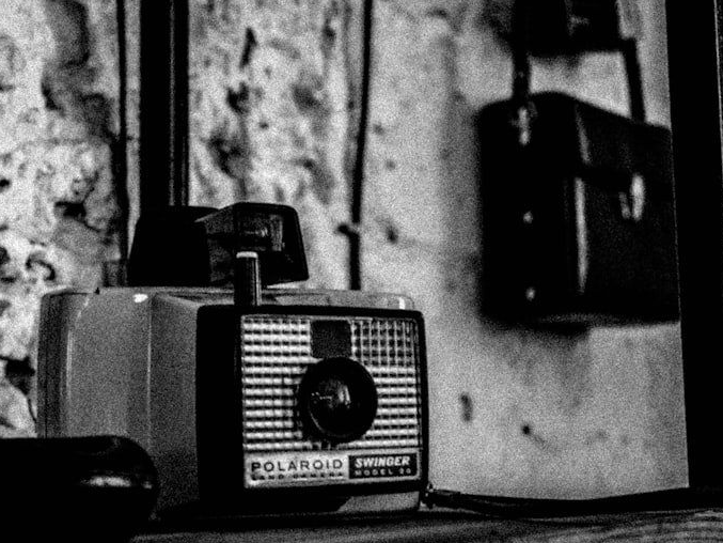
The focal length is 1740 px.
- Estimate the distance between the camera and the metal mesh grille front panel near column 292, row 359.
- Depth: 71.3 centimetres.
- Is the camera more than 100 centimetres away from the dark curved object near column 2, row 491? Write 1 for yes and 0 for no.
- 0
- Please report the distance between the lens and the camera lens near column 338, row 400.
- That's 72.7 centimetres.
- From the viewpoint of this shot, is point column 121, row 472 under 90 centimetres away? Write 1 for yes and 0 for no.
- 1
- From the camera's point of view, which is nearer: the vintage polaroid camera near column 242, row 373 or point column 32, row 506?
- point column 32, row 506
- From the camera, how far is point column 712, row 243?
- 76.8 centimetres.
